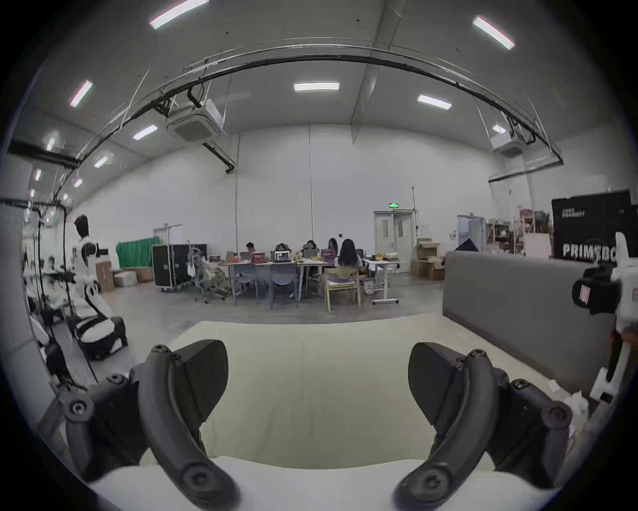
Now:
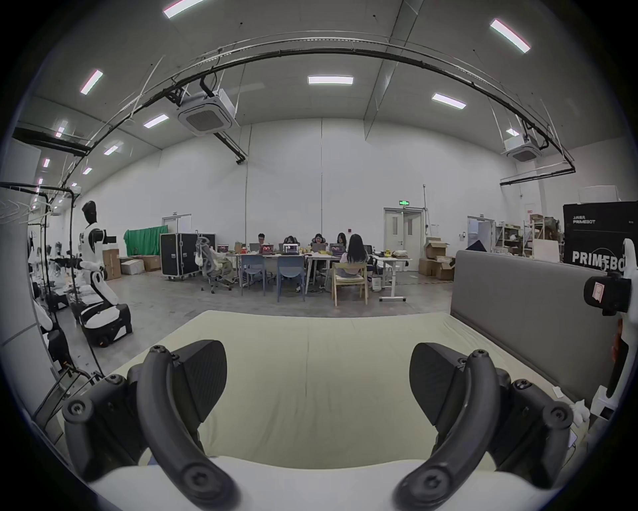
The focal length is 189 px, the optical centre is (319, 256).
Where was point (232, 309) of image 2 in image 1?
[226, 319]
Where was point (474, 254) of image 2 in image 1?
[463, 254]
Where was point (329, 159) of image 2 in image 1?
[318, 165]
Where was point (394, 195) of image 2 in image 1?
[384, 198]
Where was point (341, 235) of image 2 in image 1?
[332, 240]
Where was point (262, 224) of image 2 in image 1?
[252, 232]
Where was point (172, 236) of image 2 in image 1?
[164, 247]
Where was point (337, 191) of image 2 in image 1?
[327, 196]
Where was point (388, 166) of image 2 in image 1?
[376, 169]
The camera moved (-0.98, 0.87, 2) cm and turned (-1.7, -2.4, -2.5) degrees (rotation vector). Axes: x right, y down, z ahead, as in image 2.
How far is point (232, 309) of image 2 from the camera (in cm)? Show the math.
Same point in image 1: (226, 319)
Lens distortion: too large to triangulate
Estimated depth ≈ 269.2 cm
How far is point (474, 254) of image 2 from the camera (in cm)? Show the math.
Same point in image 1: (463, 254)
Lens distortion: too large to triangulate
Estimated depth ≈ 103.4 cm
